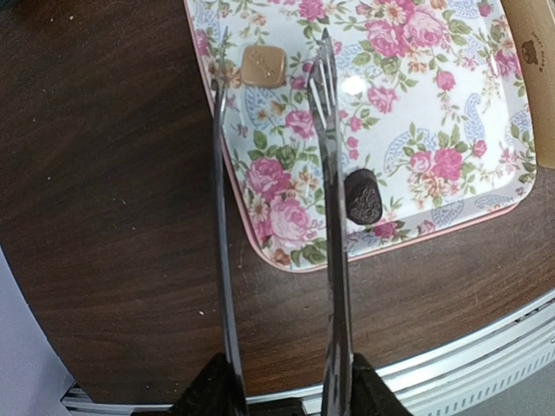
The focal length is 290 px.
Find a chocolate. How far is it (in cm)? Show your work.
Location: (362, 199)
Endpoints: (361, 169), (365, 224)
Apparent size = sqrt((365 - 361)**2 + (224 - 169)**2) = 55 px
Real size ~ 3.4 cm
Distance = focal length * real size / apparent size = 290 * 3.4 / 55 = 17.9 cm
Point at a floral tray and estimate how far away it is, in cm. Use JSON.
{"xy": [434, 114], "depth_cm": 16.8}
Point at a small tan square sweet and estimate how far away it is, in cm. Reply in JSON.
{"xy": [263, 68], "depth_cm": 15.3}
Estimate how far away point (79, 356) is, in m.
0.23
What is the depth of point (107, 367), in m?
0.23
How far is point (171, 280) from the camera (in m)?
0.20
